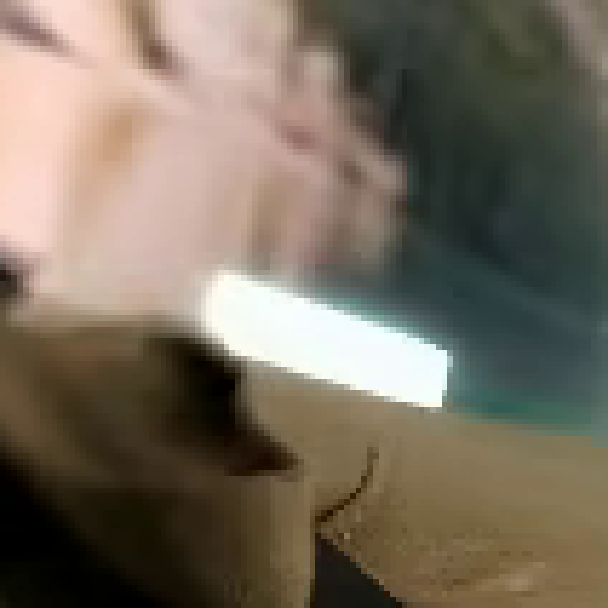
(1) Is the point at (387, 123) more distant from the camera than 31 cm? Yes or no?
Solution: Yes.
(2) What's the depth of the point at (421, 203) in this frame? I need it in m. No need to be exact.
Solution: About 0.41 m.
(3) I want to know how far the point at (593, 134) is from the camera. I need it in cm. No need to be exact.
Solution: About 50 cm.
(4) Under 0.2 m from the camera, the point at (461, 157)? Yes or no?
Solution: No.
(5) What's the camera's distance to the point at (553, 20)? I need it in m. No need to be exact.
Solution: About 0.47 m.
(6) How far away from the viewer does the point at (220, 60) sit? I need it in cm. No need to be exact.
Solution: About 34 cm.
